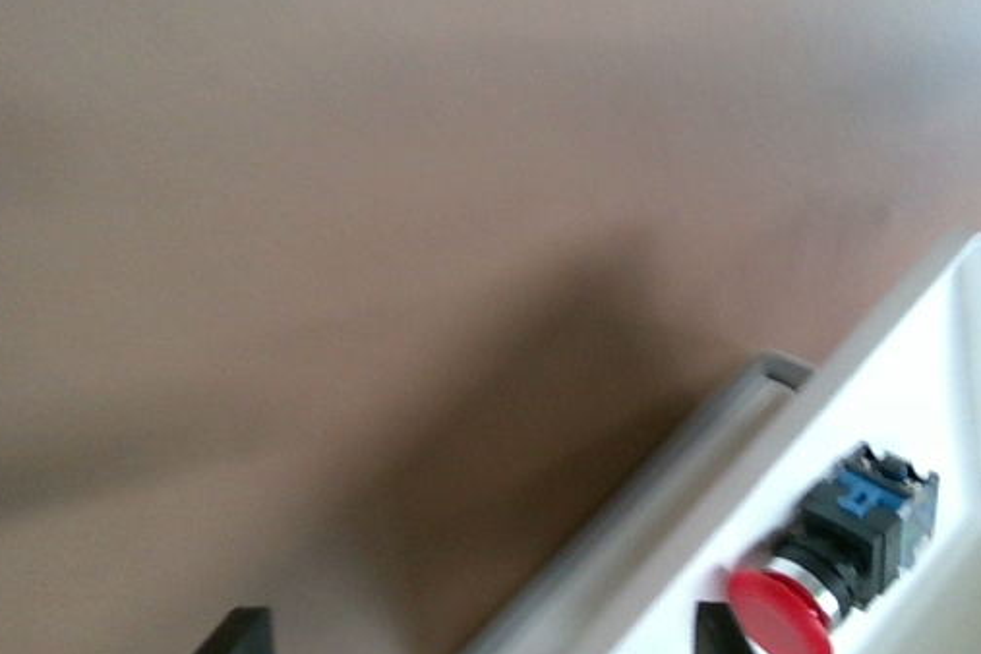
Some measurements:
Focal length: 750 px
**I need to know whether the round red cap seen at x=774, y=608 is less than 10 in from the hand's fingertips.
[a] Yes
[b] No**
a

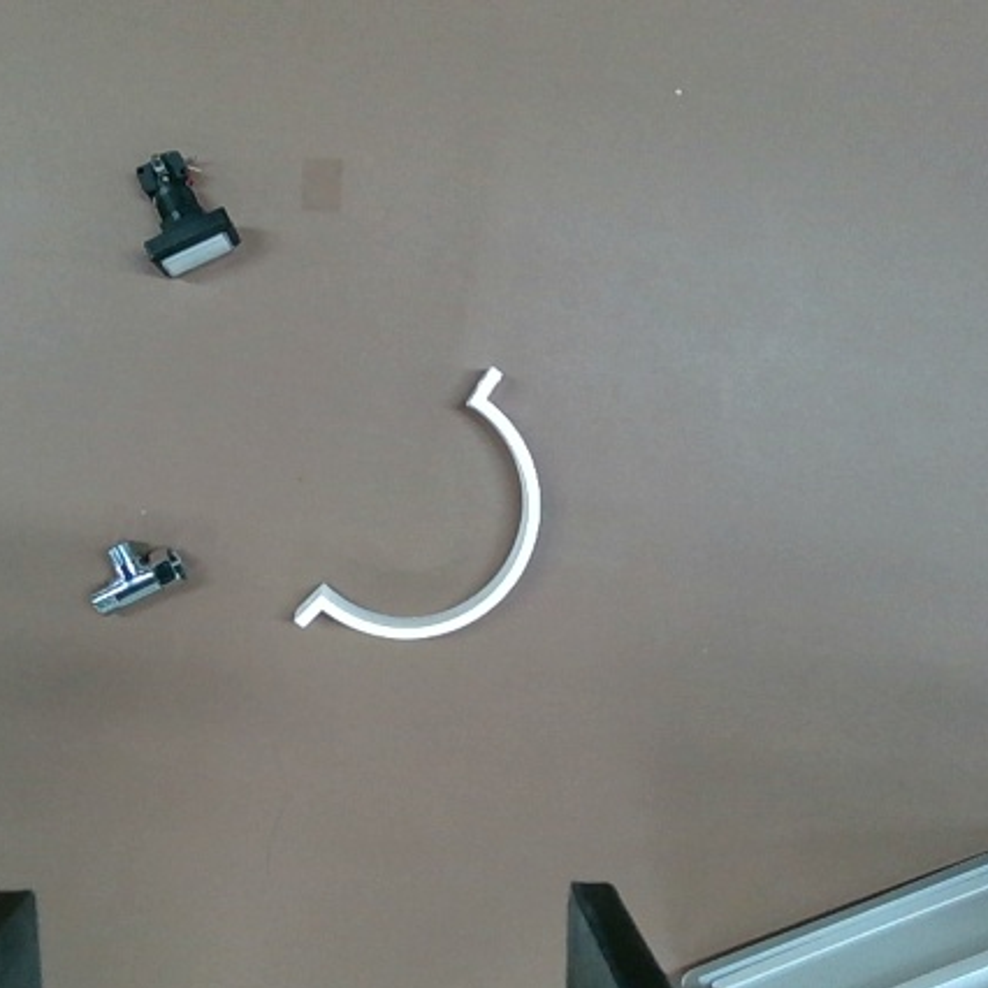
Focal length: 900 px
**I need to know whether the white curved strip seen at x=323, y=601 is less than 10 in from the hand's fingertips.
[a] No
[b] Yes**
a

